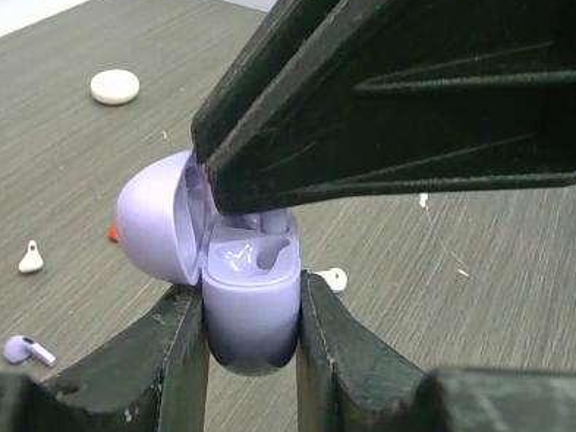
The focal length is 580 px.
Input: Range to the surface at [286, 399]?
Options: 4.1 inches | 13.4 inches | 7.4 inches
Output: 13.4 inches
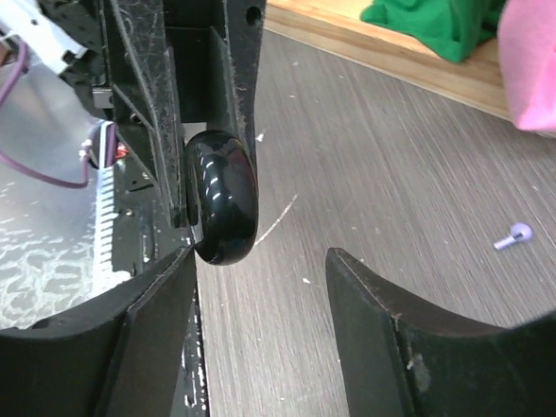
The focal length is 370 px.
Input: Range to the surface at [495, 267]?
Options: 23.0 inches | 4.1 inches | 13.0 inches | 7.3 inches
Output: 13.0 inches
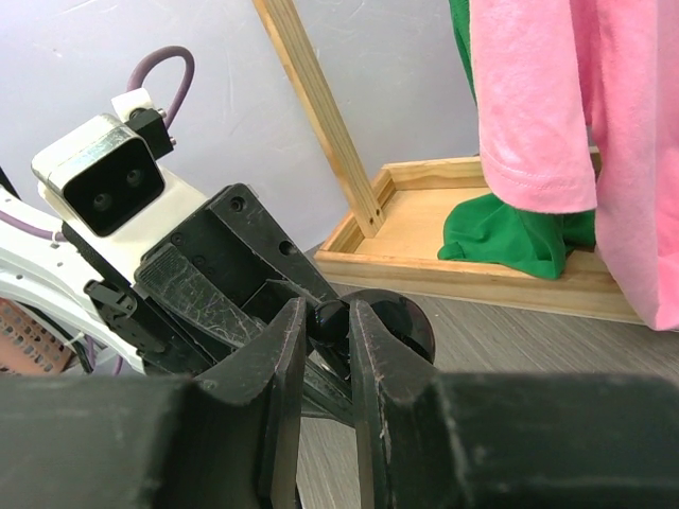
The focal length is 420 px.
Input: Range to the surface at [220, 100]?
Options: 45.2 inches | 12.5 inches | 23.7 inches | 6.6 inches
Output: 23.7 inches
